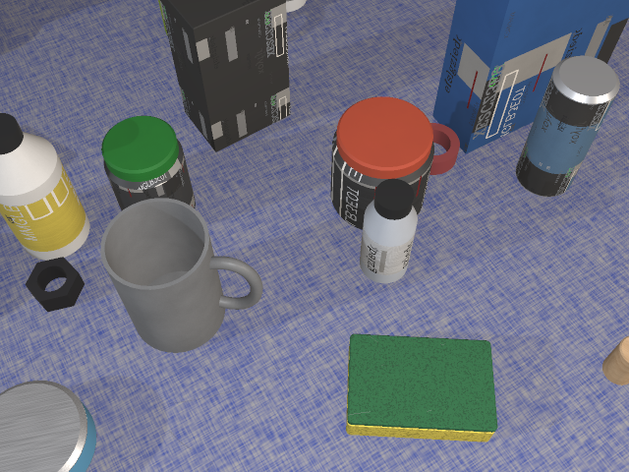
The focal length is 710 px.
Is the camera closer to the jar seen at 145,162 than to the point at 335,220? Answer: yes
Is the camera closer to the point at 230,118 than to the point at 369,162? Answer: no
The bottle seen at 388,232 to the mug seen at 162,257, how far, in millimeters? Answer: 191
